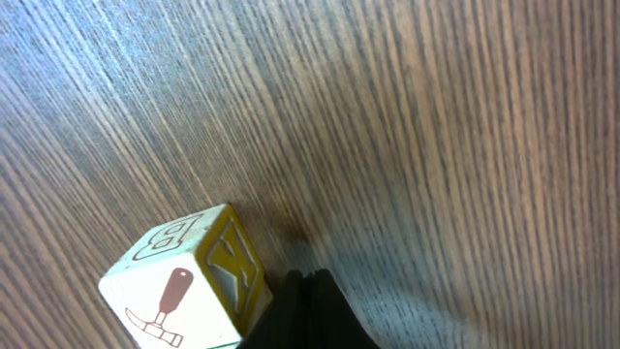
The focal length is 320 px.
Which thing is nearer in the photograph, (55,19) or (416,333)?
(55,19)

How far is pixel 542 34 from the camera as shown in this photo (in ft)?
0.26

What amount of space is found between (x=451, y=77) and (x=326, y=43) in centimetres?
3.5

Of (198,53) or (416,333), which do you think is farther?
(416,333)

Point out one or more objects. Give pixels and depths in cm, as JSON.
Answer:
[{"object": "end cube", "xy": [184, 290], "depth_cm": 8.0}]

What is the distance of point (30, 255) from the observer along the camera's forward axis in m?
0.12

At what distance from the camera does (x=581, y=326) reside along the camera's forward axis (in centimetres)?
11.2

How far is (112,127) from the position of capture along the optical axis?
9.8 cm

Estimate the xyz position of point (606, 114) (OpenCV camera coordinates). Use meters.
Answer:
(0.083, -0.017, 0.087)

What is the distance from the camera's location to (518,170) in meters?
0.09

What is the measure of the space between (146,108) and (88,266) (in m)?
0.07

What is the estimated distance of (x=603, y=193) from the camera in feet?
0.31

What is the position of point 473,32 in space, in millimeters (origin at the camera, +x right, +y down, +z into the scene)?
(42, -37, 81)

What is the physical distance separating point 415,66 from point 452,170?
0.108 ft

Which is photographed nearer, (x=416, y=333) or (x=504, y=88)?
(x=504, y=88)

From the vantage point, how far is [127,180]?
0.342 feet

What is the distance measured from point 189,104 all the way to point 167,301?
0.06m

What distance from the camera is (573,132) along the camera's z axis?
8.8cm
